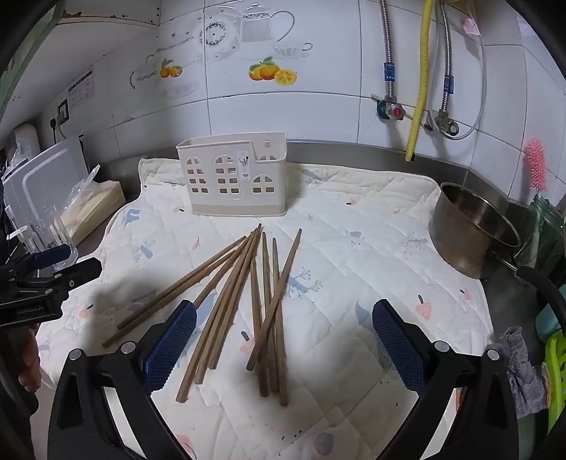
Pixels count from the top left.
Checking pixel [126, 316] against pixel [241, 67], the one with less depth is pixel [126, 316].
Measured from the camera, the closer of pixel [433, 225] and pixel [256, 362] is pixel [256, 362].
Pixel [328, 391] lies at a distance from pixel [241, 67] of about 547 mm.
